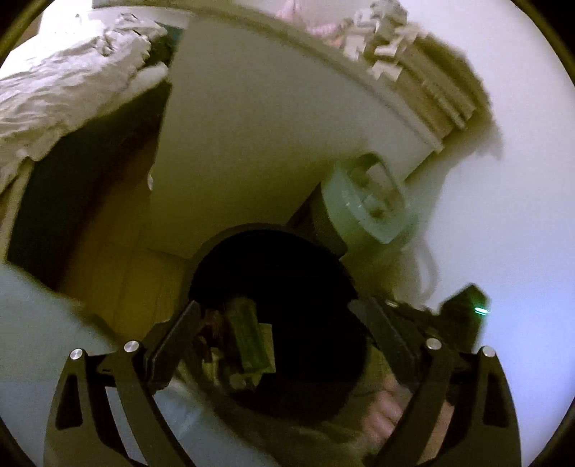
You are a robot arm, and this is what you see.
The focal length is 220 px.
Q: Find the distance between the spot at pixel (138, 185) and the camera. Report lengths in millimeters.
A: 776 millimeters.
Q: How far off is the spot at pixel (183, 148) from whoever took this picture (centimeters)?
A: 39 centimeters.
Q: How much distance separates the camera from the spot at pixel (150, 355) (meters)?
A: 0.06 meters.
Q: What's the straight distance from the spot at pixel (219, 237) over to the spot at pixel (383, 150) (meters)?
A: 0.37 meters.
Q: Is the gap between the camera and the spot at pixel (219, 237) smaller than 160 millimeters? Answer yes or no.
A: No.
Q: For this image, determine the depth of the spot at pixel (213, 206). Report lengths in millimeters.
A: 526 millimeters.
